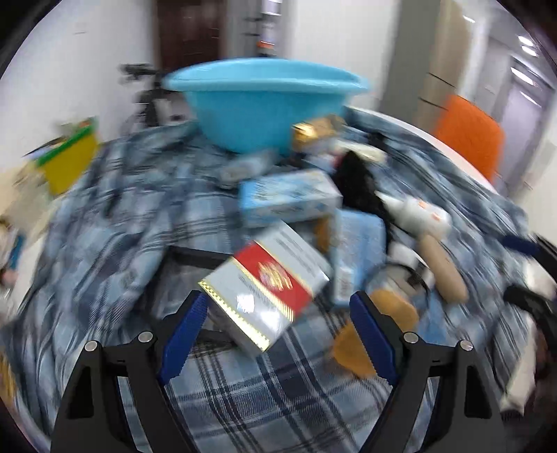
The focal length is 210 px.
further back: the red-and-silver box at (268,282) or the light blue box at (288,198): The light blue box.
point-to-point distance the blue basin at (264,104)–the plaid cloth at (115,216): 22 cm.
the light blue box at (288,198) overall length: 9 cm.
